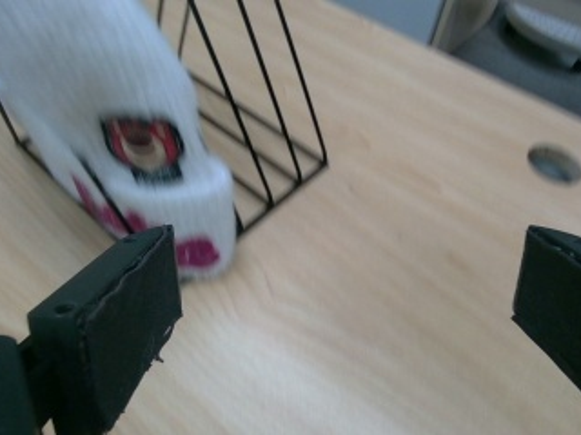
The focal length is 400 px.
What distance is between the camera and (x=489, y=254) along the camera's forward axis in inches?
10.88

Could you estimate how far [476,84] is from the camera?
15.96 inches

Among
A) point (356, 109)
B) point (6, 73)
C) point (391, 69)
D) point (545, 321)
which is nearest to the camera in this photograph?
point (545, 321)

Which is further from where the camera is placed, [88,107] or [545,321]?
[88,107]

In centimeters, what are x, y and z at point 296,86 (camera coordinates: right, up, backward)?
(0.7, 12.9, -38.6)

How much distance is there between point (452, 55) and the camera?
1526 millimetres

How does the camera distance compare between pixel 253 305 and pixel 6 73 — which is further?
pixel 253 305

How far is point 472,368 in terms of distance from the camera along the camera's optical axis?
0.747 feet

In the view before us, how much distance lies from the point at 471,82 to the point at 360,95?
0.422 ft

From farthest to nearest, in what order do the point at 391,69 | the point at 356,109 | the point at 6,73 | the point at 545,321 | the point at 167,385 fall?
the point at 391,69 → the point at 356,109 → the point at 167,385 → the point at 6,73 → the point at 545,321

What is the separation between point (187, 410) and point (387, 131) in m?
0.270

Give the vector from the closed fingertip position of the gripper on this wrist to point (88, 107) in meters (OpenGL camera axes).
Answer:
(-0.107, 0.056, -0.072)

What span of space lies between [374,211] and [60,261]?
0.217m

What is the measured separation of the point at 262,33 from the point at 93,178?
30.1 cm

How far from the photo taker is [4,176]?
303 millimetres

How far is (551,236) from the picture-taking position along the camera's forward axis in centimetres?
8.0

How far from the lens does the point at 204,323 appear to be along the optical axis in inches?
9.43

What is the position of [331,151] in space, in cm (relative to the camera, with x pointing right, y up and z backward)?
(3.5, 5.6, -33.3)

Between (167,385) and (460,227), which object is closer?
(167,385)

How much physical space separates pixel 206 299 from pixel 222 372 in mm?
46

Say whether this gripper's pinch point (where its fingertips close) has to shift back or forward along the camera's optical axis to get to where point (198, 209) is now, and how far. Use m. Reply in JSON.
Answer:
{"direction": "forward", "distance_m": 0.112}

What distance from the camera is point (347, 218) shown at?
0.291m

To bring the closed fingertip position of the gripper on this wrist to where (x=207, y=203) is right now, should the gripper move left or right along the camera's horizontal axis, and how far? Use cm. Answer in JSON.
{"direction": "left", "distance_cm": 6.1}

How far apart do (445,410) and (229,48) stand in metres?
0.383

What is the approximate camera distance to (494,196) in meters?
0.310

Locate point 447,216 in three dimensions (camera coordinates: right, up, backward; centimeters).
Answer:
(12.1, 0.1, -29.6)

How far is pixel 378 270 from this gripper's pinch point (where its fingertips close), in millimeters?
163
